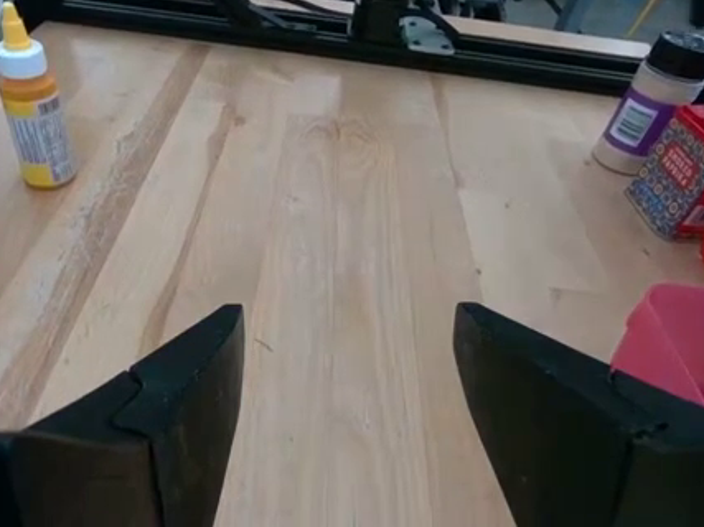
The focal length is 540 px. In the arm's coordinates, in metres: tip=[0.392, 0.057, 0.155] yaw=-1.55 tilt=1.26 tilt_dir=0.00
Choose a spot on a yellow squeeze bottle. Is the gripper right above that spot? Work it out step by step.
Yellow squeeze bottle: at (35, 102)
Going straight down, the gripper lands: below the image
Gap right in the image ≈ -0.167 m
Gap up in the image ≈ 0.230 m
Image right, in the arm's axes = (cos(yaw), sin(yaw)) = (cos(-1.55), sin(-1.55)) = (0.021, -1.000)
Image up, in the arm's axes = (-sin(yaw), cos(yaw)) = (1.000, 0.021)
Move = gap right × image right + gap up × image up = -0.167 × (0.021, -1.000) + 0.230 × (1.000, 0.021) = (0.226, 0.172) m
Goal = tip + move = (0.392, 0.057) + (0.226, 0.172) = (0.618, 0.229) m
Distance to move = √(0.226² + 0.172²) = 0.284 m
Lined up (within 0.02 m)? 0.284 ≥ 0.02, so no
